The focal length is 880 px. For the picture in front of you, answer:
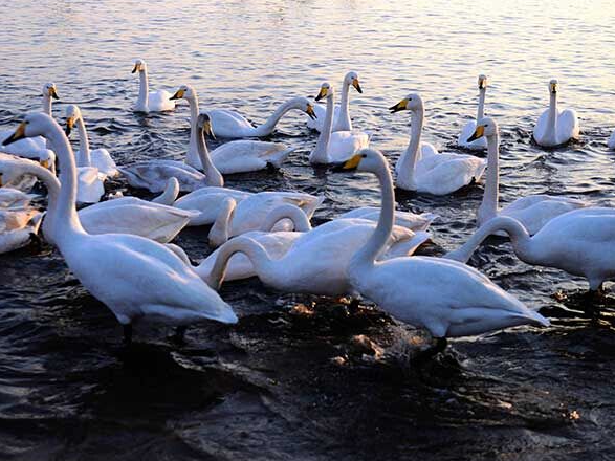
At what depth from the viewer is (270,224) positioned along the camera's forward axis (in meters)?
8.80

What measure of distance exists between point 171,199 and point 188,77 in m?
12.1

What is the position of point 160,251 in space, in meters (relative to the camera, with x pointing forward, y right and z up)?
(6.94, -1.17, -0.17)

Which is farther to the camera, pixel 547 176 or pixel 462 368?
pixel 547 176

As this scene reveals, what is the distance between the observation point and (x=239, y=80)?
68.2ft

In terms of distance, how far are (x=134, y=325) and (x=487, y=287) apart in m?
2.79

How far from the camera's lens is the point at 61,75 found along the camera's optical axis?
20.6 m

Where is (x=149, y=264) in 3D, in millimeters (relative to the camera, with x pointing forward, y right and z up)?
(6585, -1193, -257)

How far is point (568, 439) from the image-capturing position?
6069 mm

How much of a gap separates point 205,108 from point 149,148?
348cm

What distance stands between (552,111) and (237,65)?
1054 centimetres

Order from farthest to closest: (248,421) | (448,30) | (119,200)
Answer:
(448,30), (119,200), (248,421)

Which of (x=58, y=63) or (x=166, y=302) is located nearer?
(x=166, y=302)

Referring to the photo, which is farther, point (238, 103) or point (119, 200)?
point (238, 103)

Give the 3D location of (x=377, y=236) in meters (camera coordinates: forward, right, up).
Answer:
(7.06, 0.56, -0.04)

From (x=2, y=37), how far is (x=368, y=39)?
1175 cm

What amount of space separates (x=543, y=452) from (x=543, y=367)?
48.3 inches

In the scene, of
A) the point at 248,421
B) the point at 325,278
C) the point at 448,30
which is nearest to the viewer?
the point at 248,421

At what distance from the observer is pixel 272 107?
58.8ft

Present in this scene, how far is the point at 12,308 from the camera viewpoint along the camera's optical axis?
778 centimetres

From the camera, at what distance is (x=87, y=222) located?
28.0 ft

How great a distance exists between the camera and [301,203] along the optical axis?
9.64m

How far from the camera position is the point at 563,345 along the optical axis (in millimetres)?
7430
